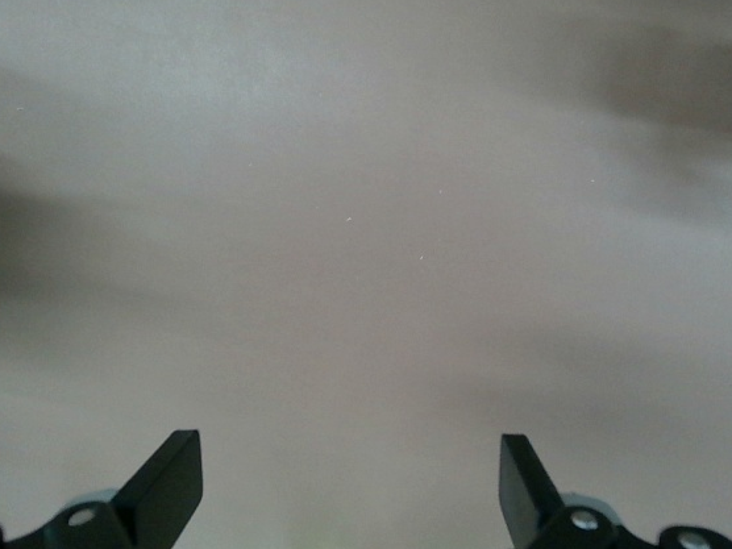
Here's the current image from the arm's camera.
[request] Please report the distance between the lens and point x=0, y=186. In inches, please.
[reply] Roughly 24.6 inches.
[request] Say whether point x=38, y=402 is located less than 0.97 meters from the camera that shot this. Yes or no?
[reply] Yes
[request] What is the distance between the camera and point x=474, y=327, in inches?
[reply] About 24.3 inches from the camera.
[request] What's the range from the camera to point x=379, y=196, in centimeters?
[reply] 59.3 centimeters.
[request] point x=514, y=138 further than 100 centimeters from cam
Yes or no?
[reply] No
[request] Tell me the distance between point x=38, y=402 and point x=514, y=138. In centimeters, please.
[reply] It's about 68.5 centimeters.
